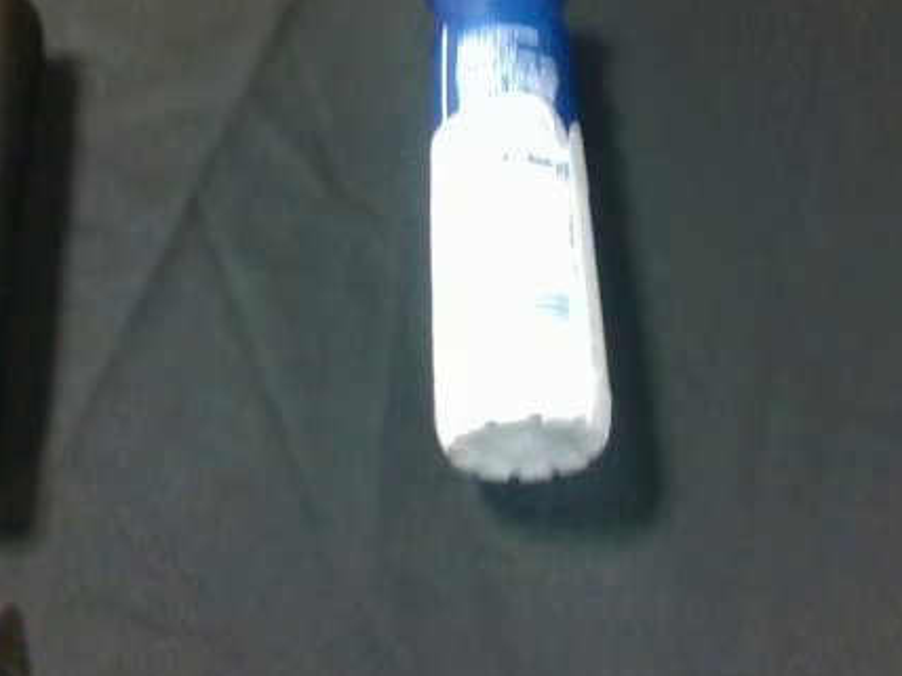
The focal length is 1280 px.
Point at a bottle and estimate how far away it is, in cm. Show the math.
Pixel: (517, 321)
Endpoints: (431, 205), (589, 200)
Size in the image = sqrt((589 - 431)^2 + (205 - 200)^2) = 158 px
Physical size ≈ 4.8 cm
Distance from the camera = focal length * physical size / size in the image = 1280 * 4.8 / 158 = 38.9 cm
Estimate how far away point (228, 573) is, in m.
0.383
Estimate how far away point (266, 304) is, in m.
0.426
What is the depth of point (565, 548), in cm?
37.9
